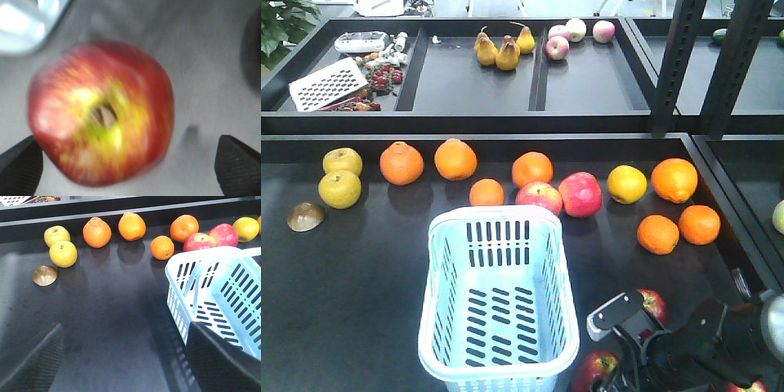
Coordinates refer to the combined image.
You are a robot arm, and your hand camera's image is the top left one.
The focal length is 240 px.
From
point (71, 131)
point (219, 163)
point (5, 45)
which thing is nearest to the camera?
point (71, 131)

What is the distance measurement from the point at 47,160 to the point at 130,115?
10.1 centimetres

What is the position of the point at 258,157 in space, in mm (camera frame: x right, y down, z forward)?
(50, 23, 96)

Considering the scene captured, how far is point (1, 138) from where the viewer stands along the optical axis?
174 millimetres

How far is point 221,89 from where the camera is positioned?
6.46 inches

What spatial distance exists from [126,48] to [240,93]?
0.092 metres

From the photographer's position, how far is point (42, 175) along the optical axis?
0.174 m

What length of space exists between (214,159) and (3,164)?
0.131 meters

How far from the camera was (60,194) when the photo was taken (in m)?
0.173

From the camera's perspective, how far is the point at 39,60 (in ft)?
0.548

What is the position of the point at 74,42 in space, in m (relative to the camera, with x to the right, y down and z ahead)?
(-0.038, -0.038, 0.164)

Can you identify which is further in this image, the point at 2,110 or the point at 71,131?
the point at 2,110

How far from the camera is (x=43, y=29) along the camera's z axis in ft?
0.522

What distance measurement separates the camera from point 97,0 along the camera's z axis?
0.163 m

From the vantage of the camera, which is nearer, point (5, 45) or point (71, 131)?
point (71, 131)

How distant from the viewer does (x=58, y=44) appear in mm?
165

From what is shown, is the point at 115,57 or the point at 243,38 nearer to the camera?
the point at 115,57

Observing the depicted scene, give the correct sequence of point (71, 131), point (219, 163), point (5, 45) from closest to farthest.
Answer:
point (71, 131), point (219, 163), point (5, 45)

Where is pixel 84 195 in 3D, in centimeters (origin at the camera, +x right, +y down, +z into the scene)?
(-3.3, 6.9, 17.3)

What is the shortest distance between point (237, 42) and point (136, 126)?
0.105 meters

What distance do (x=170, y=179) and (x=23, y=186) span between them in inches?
3.97

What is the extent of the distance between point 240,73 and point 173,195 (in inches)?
3.75

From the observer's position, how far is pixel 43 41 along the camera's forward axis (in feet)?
0.532
